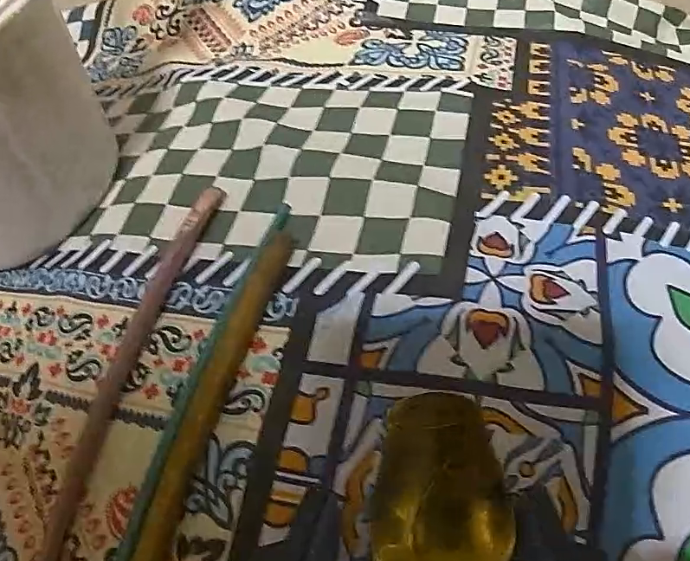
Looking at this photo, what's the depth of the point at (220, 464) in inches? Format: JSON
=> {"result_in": 5.1}
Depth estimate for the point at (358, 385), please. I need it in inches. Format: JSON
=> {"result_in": 5.3}
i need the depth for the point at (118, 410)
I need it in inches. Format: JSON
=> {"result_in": 5.6}
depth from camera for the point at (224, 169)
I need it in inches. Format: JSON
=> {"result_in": 7.6}
